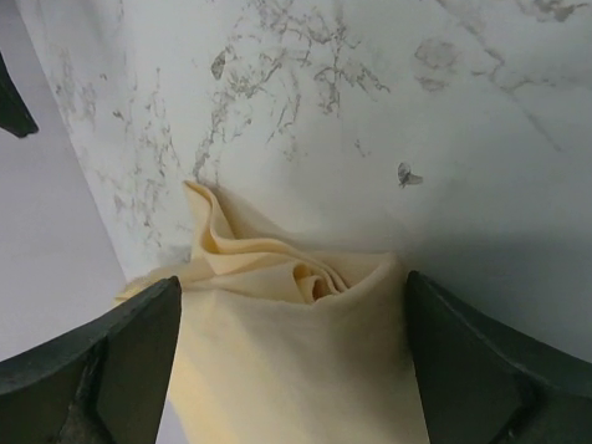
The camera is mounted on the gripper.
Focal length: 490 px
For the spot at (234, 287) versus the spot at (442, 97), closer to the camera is the spot at (442, 97).
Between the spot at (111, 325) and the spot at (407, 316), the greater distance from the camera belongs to the spot at (407, 316).
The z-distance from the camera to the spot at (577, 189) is 10.2cm.
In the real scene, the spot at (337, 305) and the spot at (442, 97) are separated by 6.6cm, point to point.
